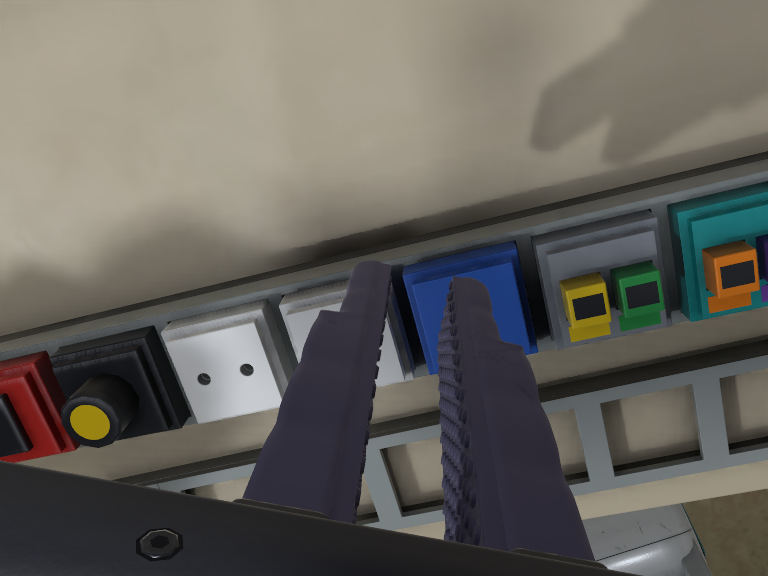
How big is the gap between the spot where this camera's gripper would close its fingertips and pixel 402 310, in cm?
6.6

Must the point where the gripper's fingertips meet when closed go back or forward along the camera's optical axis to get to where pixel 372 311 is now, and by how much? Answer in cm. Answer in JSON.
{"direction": "back", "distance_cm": 4.2}

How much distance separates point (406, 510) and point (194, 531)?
282 millimetres

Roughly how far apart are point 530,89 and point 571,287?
0.277 ft

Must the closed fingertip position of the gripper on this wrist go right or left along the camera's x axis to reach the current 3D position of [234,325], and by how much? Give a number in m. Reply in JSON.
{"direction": "left", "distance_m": 0.070}

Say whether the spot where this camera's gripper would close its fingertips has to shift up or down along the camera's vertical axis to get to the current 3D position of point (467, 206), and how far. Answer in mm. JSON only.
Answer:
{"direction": "up", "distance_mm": 40}

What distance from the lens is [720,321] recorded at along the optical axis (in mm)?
296

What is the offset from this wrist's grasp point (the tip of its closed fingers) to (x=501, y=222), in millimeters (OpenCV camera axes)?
(39, -33, 68)

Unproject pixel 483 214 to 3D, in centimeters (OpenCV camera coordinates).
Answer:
(4.3, -3.2, 28.7)

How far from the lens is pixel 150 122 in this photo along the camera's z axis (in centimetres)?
28.2

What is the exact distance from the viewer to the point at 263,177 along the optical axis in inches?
11.31

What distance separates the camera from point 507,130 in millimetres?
274

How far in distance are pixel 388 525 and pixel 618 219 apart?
186 millimetres

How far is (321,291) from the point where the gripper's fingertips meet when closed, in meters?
0.070

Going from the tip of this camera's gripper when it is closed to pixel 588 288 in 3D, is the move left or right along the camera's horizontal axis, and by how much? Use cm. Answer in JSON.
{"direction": "right", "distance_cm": 6.4}

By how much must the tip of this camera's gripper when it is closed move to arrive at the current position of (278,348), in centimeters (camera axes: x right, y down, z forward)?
(-5.4, 2.0, 6.8)

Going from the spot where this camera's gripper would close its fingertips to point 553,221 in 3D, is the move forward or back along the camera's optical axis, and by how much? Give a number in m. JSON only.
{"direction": "forward", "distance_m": 0.050}

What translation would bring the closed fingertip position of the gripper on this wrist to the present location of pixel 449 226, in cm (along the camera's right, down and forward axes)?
(1.9, -3.2, 8.1)

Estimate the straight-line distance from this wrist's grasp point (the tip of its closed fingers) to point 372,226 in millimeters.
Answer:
91

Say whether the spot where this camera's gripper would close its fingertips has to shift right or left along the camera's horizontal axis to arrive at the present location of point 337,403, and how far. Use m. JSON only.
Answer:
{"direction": "left", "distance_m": 0.018}
